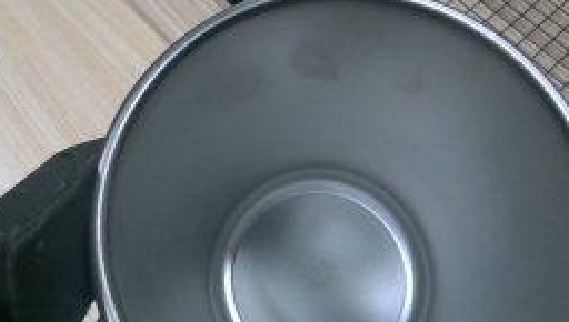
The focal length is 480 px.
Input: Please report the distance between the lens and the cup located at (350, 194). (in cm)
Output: approx. 11.7 centimetres
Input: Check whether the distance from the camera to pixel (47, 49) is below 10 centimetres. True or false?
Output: false
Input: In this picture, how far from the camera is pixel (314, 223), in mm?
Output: approx. 115 millimetres
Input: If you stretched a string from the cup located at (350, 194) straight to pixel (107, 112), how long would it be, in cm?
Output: approx. 20.4 centimetres
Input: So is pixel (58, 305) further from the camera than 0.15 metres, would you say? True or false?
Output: false
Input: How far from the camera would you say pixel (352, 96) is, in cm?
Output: approx. 10.2 centimetres
